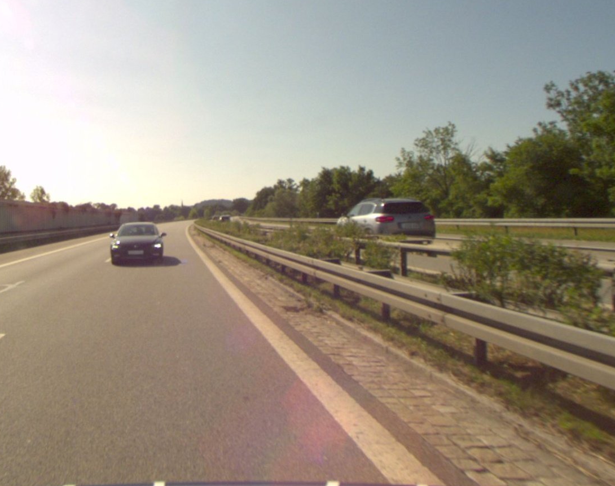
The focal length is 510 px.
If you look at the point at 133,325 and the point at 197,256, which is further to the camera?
the point at 197,256

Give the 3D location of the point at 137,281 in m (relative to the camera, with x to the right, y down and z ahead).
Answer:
(-4.51, 1.03, 12.83)

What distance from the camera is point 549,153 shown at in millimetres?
55958

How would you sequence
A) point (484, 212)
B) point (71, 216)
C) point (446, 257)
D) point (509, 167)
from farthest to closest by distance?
point (509, 167)
point (71, 216)
point (484, 212)
point (446, 257)

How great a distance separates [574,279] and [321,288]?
18.1ft

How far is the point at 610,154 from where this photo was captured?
53.3 meters

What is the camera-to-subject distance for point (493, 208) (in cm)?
1332

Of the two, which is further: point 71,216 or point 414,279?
point 71,216

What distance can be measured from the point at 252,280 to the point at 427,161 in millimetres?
76394

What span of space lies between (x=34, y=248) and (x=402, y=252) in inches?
990

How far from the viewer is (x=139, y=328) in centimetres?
737

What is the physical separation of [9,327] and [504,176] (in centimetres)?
5732

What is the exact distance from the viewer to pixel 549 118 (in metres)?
59.6

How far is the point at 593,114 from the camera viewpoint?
2112 inches

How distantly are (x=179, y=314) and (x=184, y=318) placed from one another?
41cm

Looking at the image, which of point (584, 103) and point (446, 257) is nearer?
point (446, 257)

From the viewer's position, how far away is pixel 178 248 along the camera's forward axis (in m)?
24.6

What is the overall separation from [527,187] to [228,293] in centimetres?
5261

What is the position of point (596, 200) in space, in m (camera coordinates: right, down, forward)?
(23.47, -3.90, 54.22)

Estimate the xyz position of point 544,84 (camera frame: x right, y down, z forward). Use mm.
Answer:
(21562, -15669, 58956)

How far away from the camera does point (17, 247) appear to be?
26.9m

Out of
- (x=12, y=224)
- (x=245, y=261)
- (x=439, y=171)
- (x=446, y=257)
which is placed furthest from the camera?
(x=439, y=171)

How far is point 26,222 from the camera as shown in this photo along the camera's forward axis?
110 ft
